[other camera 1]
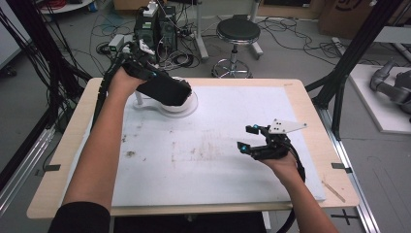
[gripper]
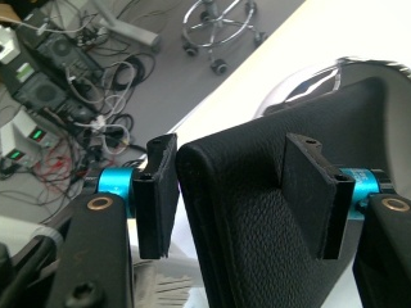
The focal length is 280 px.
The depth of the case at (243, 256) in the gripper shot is 10cm.
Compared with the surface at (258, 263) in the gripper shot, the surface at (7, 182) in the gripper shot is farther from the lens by 138cm.
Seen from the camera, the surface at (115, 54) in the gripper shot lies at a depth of 155cm.
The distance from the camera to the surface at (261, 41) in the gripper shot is 118cm.
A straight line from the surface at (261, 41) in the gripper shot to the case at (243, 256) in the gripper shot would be 122cm long.
